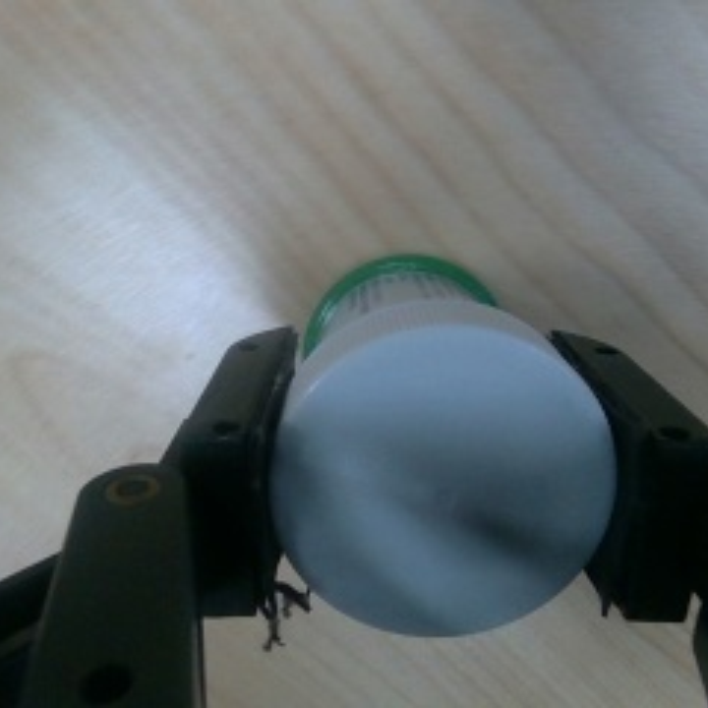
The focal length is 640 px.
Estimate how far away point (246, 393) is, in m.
0.083
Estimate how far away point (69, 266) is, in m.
0.121
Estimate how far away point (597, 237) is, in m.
0.119
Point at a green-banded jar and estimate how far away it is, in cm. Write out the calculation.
Position in the image: (441, 473)
Opposite edges: (395, 630), (495, 305)
Span in the image = √((495 - 395)² + (630 - 305)²) = 340 px
Real span ≈ 4.3 cm
Depth = focal length × real span / span in the image = 640 × 4.3 / 340 = 8.1 cm
